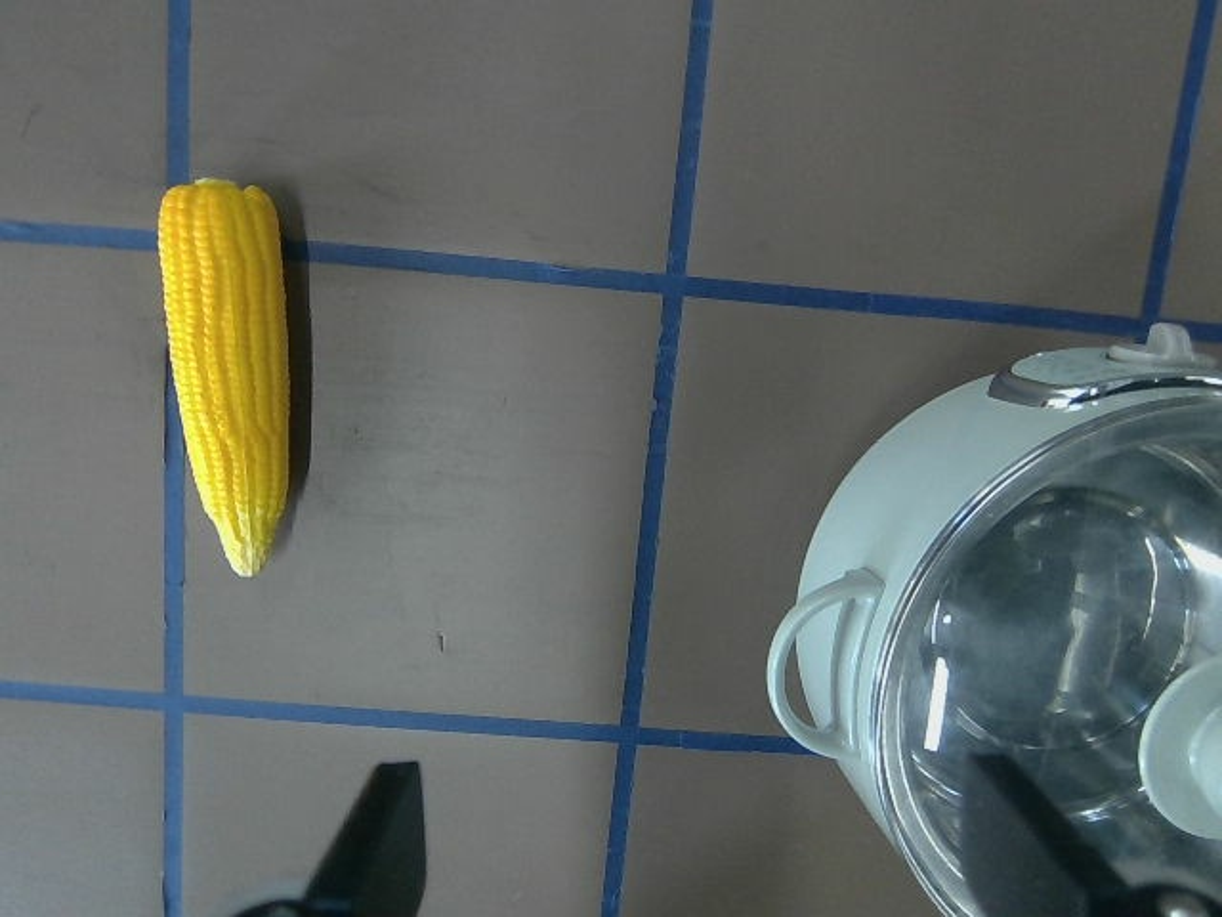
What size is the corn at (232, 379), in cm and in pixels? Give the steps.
True size ≈ 18.4 cm
Edge pixels: (212, 181), (252, 574)
Size in the image = √((252 − 212)² + (574 − 181)²) = 395 px
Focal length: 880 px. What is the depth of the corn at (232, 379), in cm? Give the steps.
Depth = focal length × true size / size in the image = 880 × 18.4 / 395 = 41.0 cm
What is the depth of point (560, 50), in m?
0.415
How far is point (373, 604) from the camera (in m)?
0.460
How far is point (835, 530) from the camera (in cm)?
40.4
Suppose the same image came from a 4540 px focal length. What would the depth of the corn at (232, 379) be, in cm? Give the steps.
Depth = focal length × true size / size in the image = 4540 × 18.4 / 395 = 211.5 cm
